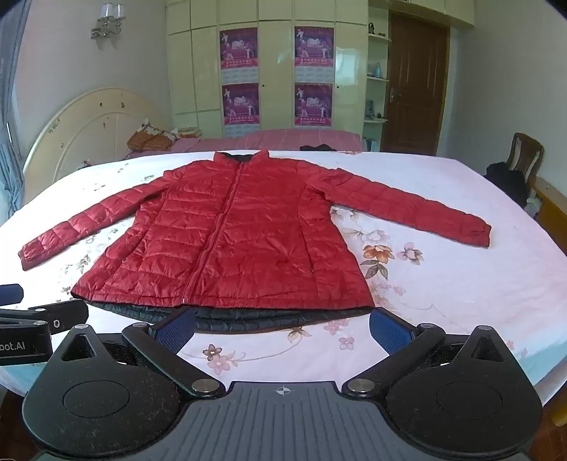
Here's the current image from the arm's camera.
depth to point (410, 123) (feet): 8.8
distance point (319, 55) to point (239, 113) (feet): 3.2
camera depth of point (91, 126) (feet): 4.1
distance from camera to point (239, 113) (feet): 7.8
